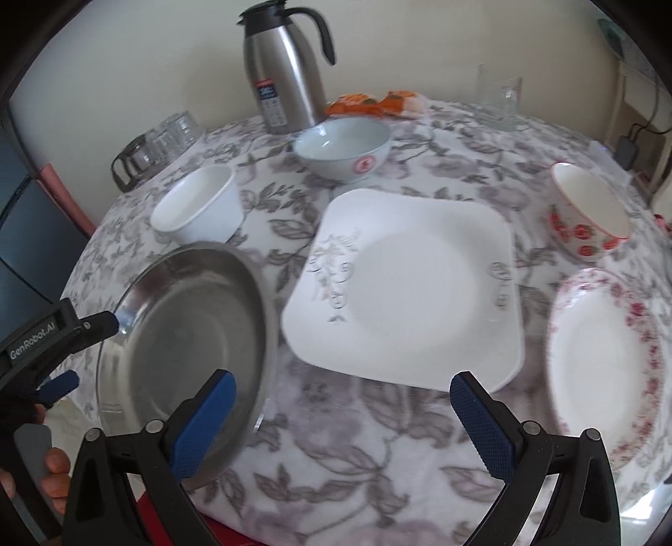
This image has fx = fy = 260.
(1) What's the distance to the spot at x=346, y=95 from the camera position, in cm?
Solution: 35.6 cm
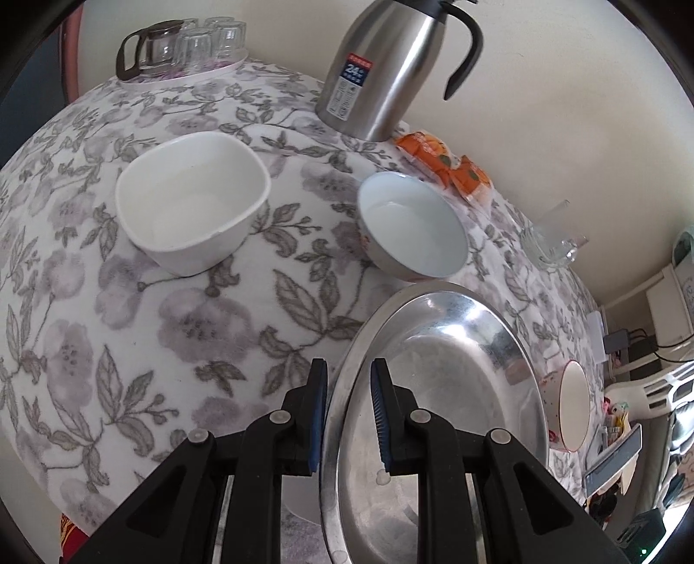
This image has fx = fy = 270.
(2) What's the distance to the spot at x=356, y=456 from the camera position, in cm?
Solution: 11.9 cm
